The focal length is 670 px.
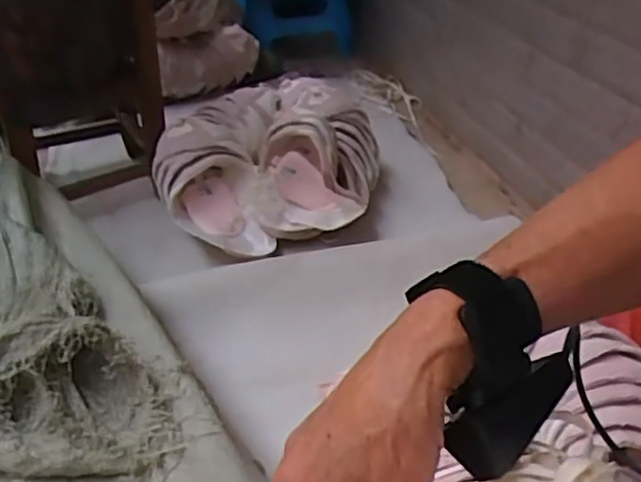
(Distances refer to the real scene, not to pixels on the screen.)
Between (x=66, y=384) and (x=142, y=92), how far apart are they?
2.903ft

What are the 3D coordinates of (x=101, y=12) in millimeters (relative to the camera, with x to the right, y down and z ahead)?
(-361, -377, 1110)

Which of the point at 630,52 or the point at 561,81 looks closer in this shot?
the point at 630,52

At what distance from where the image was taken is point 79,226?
0.977 m

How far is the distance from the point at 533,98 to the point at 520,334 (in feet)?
3.116

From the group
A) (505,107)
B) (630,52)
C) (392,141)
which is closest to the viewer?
(630,52)

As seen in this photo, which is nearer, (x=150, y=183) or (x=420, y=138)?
(x=150, y=183)

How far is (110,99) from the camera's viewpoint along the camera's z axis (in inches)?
53.28

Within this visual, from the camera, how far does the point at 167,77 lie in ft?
5.763

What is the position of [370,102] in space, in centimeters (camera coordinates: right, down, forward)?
(12.8, -35.5, 172.7)

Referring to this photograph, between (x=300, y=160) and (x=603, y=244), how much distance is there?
2.836ft

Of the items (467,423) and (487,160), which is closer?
(467,423)

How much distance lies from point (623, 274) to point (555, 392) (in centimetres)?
6.7

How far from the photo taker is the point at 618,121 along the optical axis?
36.63 inches

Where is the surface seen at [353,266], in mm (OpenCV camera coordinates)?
(51, 39, 1046)

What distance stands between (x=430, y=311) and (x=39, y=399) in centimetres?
47.6

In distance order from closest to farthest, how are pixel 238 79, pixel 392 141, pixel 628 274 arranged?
pixel 628 274, pixel 392 141, pixel 238 79

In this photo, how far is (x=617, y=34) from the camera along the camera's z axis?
0.922 m

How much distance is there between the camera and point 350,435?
0.925 ft

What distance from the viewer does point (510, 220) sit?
3.821ft

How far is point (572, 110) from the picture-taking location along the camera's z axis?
1.036 meters

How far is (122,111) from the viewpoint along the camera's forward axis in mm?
1420

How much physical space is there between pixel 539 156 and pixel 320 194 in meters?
0.407
